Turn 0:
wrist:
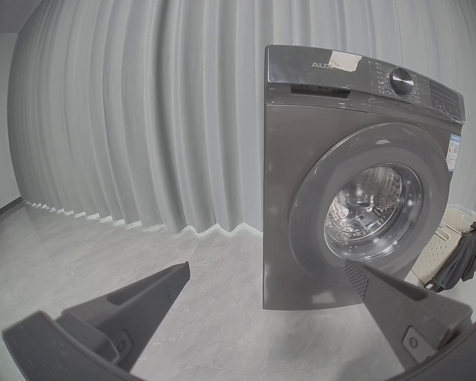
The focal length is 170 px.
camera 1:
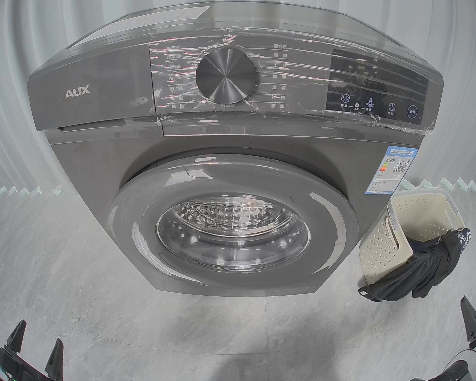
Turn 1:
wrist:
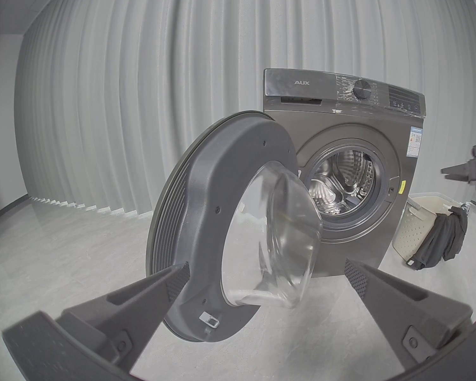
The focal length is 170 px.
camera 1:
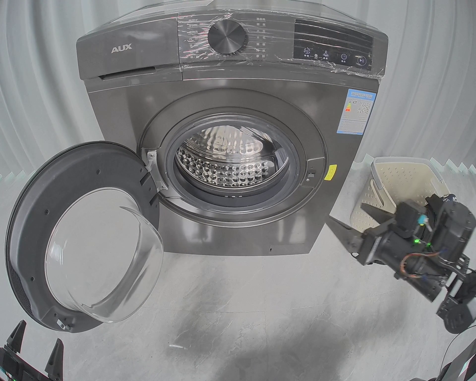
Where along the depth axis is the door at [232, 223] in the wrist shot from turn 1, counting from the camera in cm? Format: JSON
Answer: {"estimate_cm": 21.1}
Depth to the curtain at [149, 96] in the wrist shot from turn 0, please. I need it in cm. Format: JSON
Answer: {"estimate_cm": 76.6}
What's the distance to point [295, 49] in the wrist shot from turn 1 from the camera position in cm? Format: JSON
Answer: {"estimate_cm": 71.6}
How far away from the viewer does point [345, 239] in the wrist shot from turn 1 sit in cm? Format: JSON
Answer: {"estimate_cm": 56.6}
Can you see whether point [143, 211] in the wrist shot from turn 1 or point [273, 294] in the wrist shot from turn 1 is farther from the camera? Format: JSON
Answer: {"estimate": "point [143, 211] in the wrist shot from turn 1"}
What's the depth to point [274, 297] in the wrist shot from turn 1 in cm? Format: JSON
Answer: {"estimate_cm": 21.3}
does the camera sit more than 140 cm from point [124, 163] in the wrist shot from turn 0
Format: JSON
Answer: {"estimate": false}
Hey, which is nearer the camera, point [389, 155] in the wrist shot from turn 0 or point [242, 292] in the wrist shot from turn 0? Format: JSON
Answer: {"estimate": "point [389, 155] in the wrist shot from turn 0"}
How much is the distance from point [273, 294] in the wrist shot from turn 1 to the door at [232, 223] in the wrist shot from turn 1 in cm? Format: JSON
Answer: {"estimate_cm": 12.2}
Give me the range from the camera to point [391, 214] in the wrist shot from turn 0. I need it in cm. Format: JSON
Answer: {"estimate_cm": 40.9}
